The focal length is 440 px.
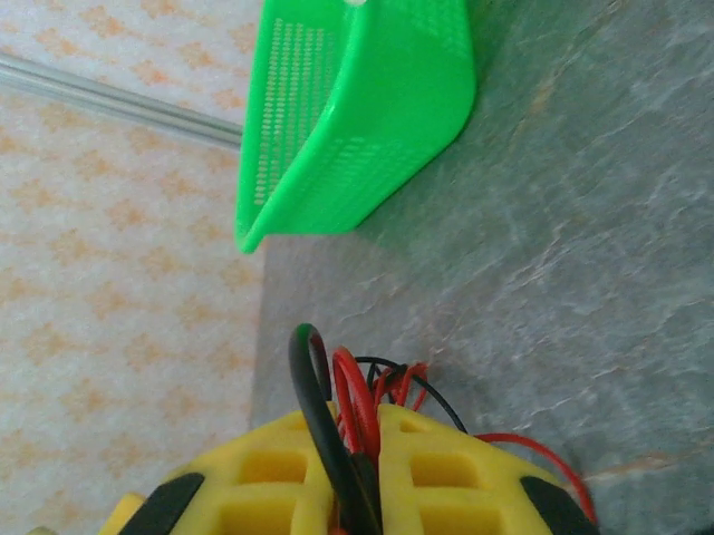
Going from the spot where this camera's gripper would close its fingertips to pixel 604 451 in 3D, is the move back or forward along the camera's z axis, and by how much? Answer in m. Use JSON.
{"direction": "forward", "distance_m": 0.065}

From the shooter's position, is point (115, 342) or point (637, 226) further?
point (115, 342)

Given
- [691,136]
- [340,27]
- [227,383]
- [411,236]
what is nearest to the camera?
[691,136]

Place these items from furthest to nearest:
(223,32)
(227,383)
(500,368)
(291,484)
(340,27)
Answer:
(227,383)
(223,32)
(340,27)
(500,368)
(291,484)

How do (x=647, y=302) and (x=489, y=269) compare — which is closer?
(x=647, y=302)

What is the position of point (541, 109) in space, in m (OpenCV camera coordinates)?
(0.090, -0.077, 0.216)

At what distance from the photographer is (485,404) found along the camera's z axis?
0.216 m

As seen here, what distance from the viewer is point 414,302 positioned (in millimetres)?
290

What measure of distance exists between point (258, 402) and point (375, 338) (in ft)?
1.081

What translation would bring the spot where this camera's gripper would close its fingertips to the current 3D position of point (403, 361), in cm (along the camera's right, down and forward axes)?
(2.7, 3.0, 19.5)

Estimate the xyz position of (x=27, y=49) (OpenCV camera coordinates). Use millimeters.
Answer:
(-500, -321, 647)

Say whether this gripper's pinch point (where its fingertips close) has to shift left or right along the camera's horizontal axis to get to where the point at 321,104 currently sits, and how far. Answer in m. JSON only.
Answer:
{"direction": "left", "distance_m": 0.043}

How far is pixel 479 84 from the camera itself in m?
0.266

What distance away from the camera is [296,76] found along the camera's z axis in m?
0.471

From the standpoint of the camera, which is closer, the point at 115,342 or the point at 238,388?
the point at 115,342

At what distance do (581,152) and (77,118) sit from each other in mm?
780

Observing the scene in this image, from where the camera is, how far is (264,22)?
0.488 meters

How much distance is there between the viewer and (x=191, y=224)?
2.427 feet

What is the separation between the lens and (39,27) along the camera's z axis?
23.94 inches

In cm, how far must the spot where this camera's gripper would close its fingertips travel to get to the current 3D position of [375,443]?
1.3

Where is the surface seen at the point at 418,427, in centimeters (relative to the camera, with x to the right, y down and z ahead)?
(1.1, 3.0, 8.1)

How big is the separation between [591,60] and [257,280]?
0.650 meters

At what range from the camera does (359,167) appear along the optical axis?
10.68 inches

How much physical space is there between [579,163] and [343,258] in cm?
25.3

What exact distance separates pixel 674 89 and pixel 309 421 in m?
0.176

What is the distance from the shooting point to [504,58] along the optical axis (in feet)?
0.815

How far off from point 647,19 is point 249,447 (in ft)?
0.691
